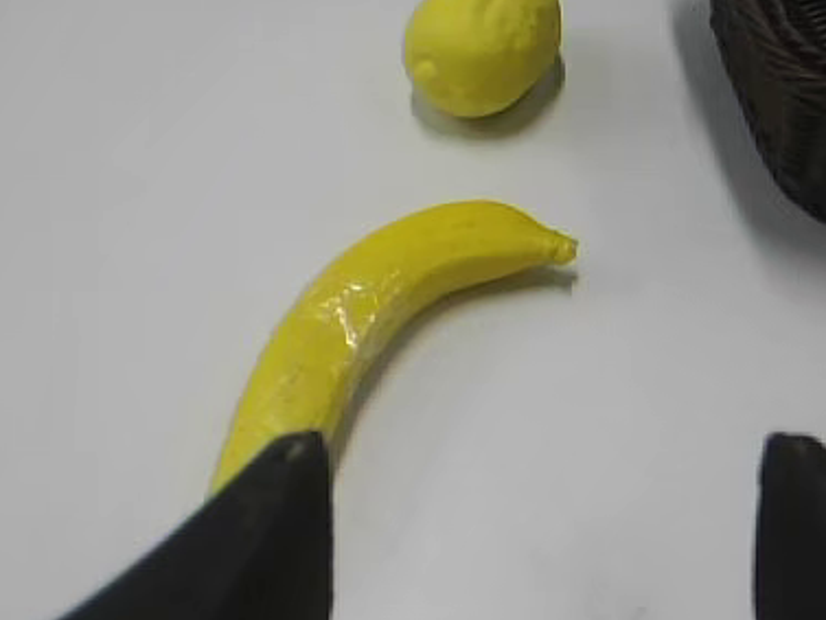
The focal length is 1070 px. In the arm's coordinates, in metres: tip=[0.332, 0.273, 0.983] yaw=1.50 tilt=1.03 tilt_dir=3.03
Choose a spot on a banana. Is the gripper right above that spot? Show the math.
Banana: pixel (377, 318)
Going straight down, the gripper lands: below the image
Gap right in the image ≈ -0.042 m
Gap up in the image ≈ 0.164 m
Image right, in the arm's axes = (cos(yaw), sin(yaw)) = (cos(1.50), sin(1.50)) = (0.071, 0.997)
Image up, in the arm's axes = (-sin(yaw), cos(yaw)) = (-0.997, 0.071)
Move = gap right * image right + gap up * image up = -0.042 * (0.071, 0.997) + 0.164 * (-0.997, 0.071) = (-0.166, -0.030) m
Goal = tip + move = (0.332, 0.273) + (-0.166, -0.030) = (0.166, 0.243) m
Length of the move = sqrt((-0.166)^2 + (-0.030)^2) = 0.169 m
Lined up (within 0.02 m)? 0.169 >= 0.02, so no
